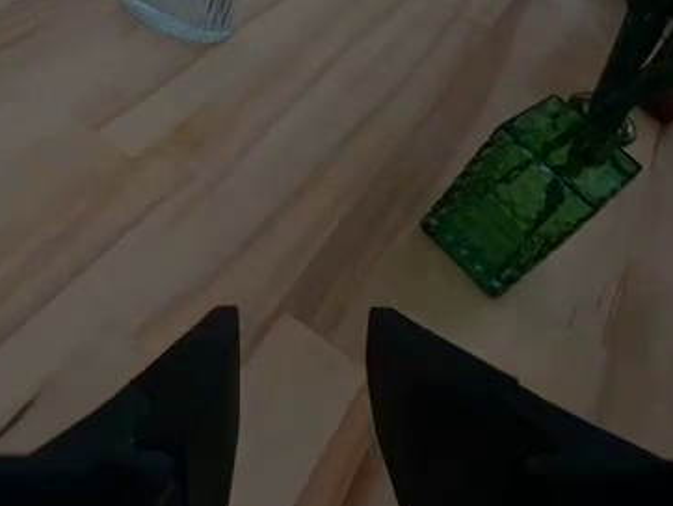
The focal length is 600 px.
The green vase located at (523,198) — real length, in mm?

76 millimetres.

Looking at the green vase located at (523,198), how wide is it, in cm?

5.2 centimetres.

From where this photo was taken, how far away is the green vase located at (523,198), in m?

0.259 metres.

